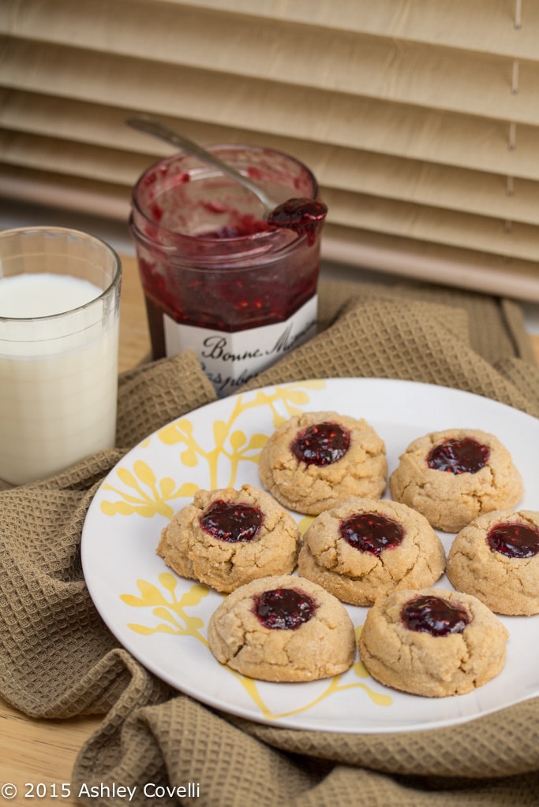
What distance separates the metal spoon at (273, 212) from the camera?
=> It's about 62.4 cm away.
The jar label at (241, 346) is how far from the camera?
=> Somewhere near 62.9 cm.
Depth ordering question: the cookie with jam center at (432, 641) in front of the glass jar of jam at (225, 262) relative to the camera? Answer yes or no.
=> Yes.
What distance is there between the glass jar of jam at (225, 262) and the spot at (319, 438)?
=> It comes to 8.6 cm.
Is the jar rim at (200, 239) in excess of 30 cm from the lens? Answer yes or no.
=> Yes.
